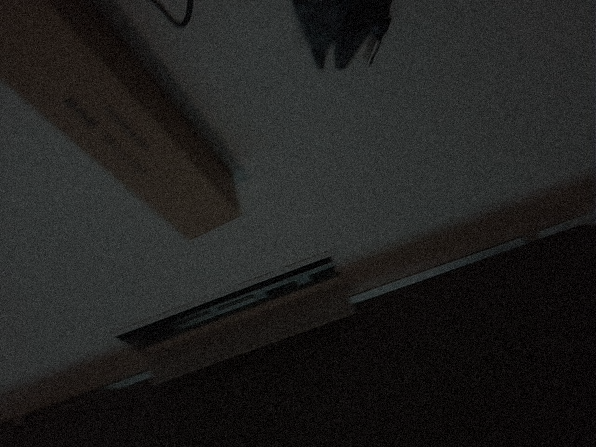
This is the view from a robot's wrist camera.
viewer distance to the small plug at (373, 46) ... 384 mm
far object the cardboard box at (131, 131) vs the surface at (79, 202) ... The surface at (79, 202)
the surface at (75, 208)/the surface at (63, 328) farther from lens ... The surface at (63, 328)
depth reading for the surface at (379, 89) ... 428 mm
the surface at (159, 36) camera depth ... 344 mm
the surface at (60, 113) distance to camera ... 308 mm
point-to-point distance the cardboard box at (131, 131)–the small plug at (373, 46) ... 224 mm
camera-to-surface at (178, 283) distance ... 608 mm
